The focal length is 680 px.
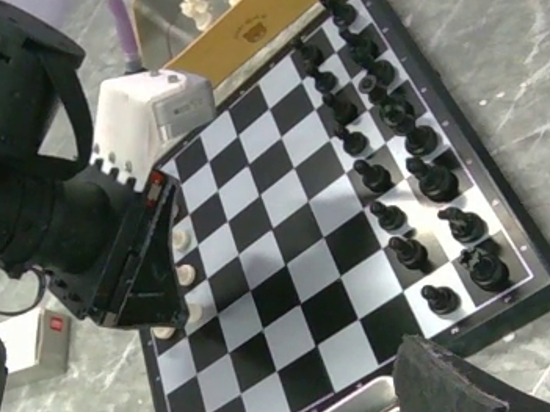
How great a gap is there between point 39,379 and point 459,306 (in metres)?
0.406

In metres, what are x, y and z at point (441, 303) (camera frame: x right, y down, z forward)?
(0.088, 0.052, 0.366)

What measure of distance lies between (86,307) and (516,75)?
287 millimetres

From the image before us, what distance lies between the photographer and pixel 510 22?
43.6 centimetres

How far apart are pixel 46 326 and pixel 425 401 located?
0.518 metres

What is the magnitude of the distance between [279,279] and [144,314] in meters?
0.092

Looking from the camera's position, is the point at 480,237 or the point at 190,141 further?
the point at 190,141

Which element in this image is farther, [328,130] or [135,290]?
[328,130]

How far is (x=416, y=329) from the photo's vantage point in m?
0.378

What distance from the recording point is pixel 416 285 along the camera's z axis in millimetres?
388

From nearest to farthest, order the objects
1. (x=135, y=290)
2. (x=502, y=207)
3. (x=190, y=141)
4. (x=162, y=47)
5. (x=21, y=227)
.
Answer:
(x=21, y=227)
(x=502, y=207)
(x=135, y=290)
(x=190, y=141)
(x=162, y=47)

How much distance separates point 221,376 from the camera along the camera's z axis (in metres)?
0.450

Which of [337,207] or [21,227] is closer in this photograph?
[21,227]

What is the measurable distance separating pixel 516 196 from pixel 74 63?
0.237 metres

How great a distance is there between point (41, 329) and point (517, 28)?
0.437m

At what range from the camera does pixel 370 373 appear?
15.10 inches

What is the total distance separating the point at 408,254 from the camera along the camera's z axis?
38.8cm

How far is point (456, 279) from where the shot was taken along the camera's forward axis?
0.375m

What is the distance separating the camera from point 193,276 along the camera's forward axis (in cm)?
50.1

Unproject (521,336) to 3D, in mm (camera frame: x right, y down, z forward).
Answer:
(127, 68, 358)

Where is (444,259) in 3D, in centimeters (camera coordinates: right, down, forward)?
(9.3, 3.0, 38.4)

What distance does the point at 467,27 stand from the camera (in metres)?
0.455

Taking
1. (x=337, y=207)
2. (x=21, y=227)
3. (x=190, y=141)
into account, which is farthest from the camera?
(x=190, y=141)
